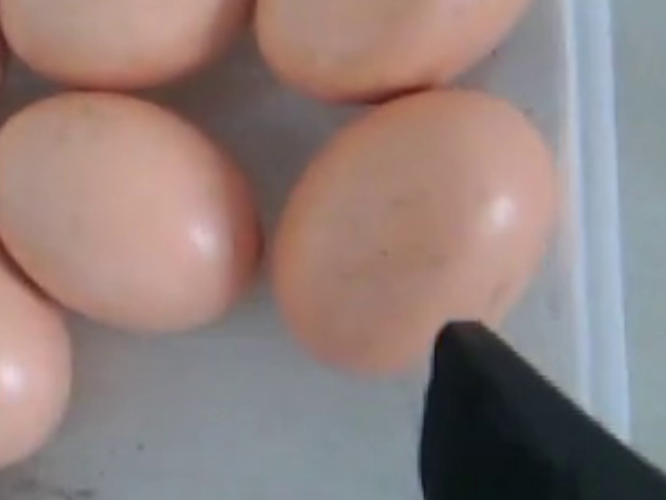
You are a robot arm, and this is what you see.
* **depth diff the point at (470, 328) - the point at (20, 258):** -8.3 centimetres
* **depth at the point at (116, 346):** 23.7 centimetres
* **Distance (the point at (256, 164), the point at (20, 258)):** 5.7 centimetres
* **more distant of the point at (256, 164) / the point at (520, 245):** the point at (256, 164)
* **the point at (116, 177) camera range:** 19.7 centimetres
